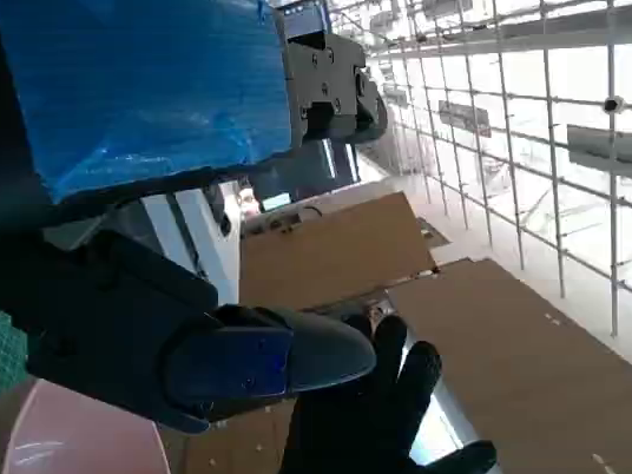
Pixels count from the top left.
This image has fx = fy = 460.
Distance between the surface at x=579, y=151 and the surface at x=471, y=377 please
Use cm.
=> 176.6
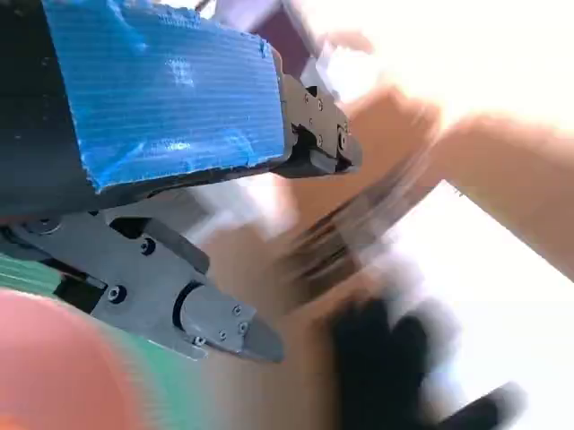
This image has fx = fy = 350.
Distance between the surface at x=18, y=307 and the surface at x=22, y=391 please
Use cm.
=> 7.4
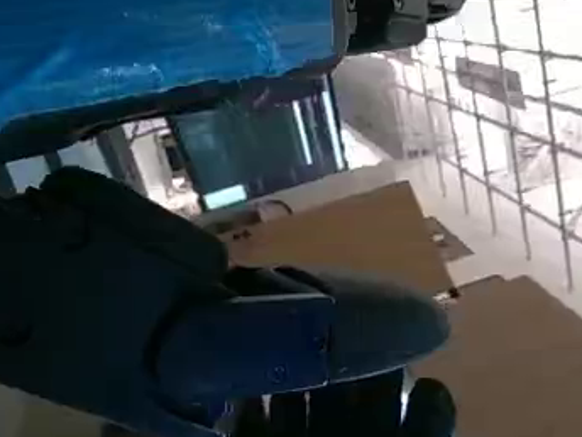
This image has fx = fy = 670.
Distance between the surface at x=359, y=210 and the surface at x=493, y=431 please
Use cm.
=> 141.4
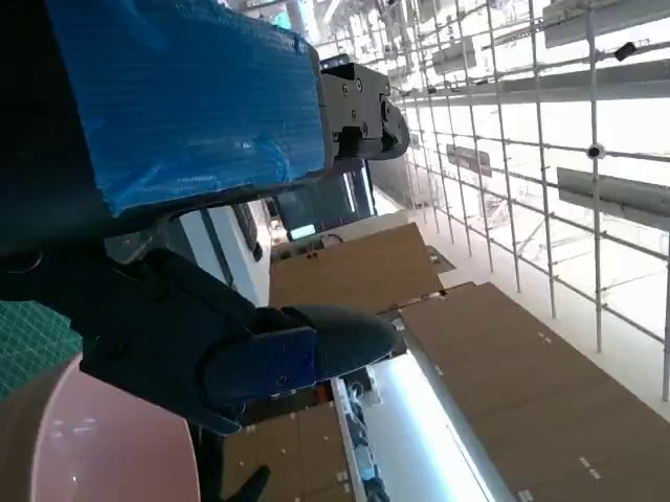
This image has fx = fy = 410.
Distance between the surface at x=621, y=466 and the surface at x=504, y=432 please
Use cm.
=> 51.9
